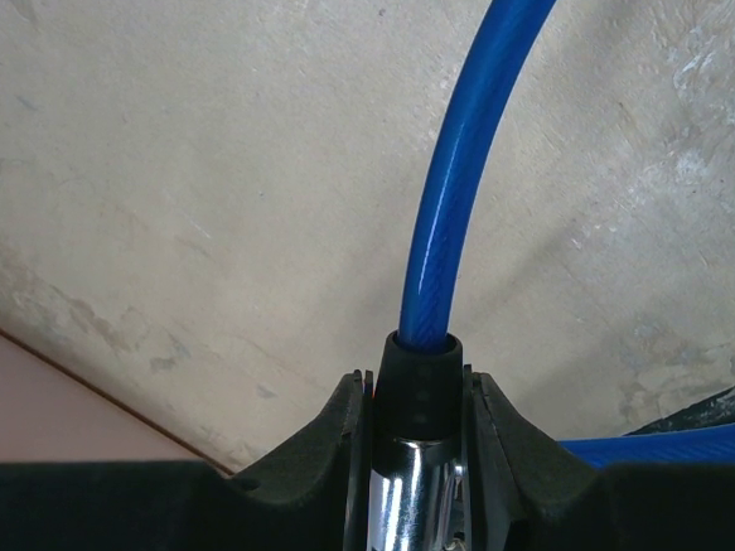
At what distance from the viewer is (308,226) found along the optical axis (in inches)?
11.20

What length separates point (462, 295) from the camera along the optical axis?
0.899 ft

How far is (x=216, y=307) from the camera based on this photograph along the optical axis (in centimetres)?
36.9

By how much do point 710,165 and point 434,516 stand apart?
15.2cm

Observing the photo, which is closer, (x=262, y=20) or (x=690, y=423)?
(x=262, y=20)

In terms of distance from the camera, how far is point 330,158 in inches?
9.87

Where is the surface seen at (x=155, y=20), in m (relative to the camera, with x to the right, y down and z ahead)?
(-0.088, -0.106, 0.240)

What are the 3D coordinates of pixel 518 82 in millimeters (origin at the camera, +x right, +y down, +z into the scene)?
(55, -70, 193)

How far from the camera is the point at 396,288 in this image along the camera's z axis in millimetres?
290

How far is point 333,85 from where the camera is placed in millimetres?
225

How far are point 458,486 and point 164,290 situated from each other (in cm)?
29.0

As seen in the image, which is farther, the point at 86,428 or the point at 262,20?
the point at 86,428

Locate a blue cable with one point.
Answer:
(453, 188)

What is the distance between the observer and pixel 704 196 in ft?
0.625

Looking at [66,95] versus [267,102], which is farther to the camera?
[66,95]

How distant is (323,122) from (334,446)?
0.177m

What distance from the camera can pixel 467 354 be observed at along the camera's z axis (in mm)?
303

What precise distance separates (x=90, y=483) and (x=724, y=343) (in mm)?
263

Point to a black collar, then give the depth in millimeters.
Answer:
(420, 375), 131 millimeters
